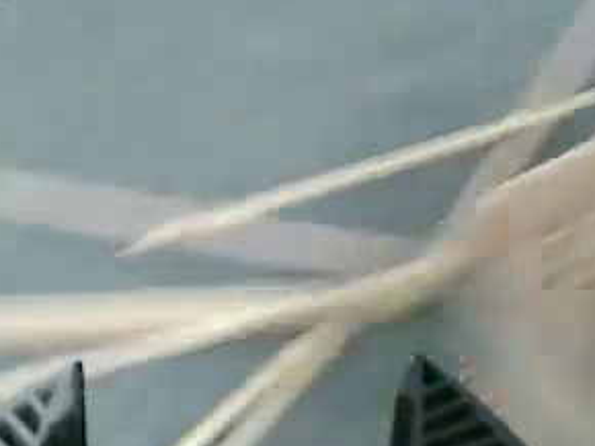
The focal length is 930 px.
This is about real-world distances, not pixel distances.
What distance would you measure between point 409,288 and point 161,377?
8.9 centimetres

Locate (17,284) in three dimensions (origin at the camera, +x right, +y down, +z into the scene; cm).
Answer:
(-10.1, 2.2, 32.8)

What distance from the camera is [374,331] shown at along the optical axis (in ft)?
1.038

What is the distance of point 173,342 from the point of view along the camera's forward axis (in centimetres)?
31.8

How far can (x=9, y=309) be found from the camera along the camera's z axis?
324 millimetres

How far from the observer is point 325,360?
1.028 feet

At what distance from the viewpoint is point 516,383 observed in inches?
11.78

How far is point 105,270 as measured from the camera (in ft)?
1.089

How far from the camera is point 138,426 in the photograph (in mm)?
305

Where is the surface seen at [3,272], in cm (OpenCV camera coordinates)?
(-10.7, 1.8, 33.0)

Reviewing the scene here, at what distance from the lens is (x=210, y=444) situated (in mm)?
302

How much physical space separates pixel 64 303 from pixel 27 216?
1.55 inches

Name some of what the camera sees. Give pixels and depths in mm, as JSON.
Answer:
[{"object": "loose chopsticks", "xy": [202, 317], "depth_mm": 323}]
